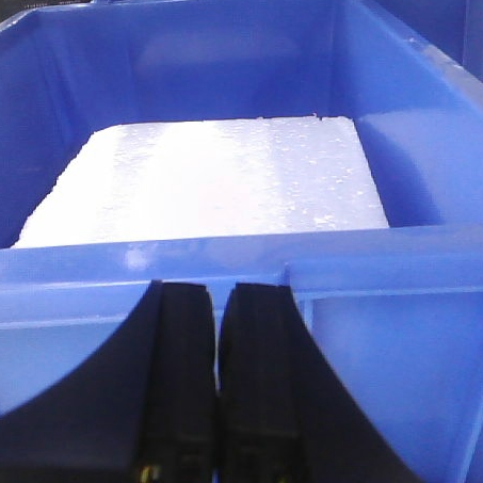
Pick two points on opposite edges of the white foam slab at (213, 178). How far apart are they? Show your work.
Actual span ≈ 24.7 cm
Opposite edges: (53, 187), (370, 170)
Span in pixels = √((370 − 53)² + (187 − 170)²) = 317 px
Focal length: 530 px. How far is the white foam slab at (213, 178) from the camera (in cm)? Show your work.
Depth = focal length × actual span / span in pixels = 530 × 24.7 / 317 = 41.3 cm
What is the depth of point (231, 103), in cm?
61.8
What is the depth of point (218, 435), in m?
0.08
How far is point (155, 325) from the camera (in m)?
0.10
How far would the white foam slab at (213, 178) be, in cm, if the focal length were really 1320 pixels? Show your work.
Depth = focal length × actual span / span in pixels = 1320 × 24.7 / 317 = 102.9 cm
